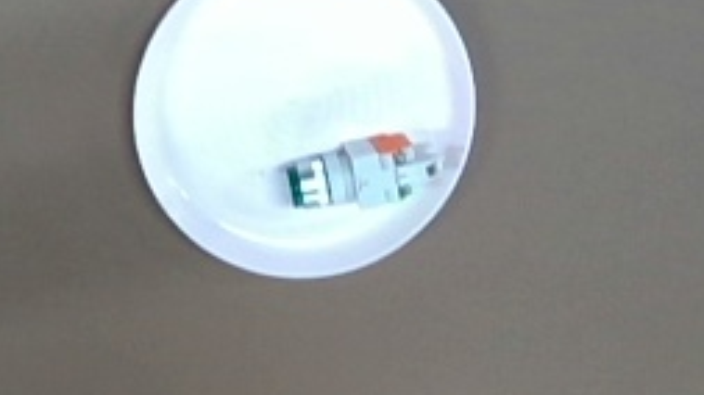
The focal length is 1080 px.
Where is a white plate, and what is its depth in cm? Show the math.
Position in the image: (307, 45)
Opposite edges: (134, 109), (474, 109)
Apparent span = 474 − 134 = 340 px
True span ≈ 18.5 cm
Distance from the camera = focal length × true span / apparent span = 1080 × 18.5 / 340 = 58.8 cm
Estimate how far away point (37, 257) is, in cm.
61.7
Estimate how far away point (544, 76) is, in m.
0.597
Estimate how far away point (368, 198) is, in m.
0.578
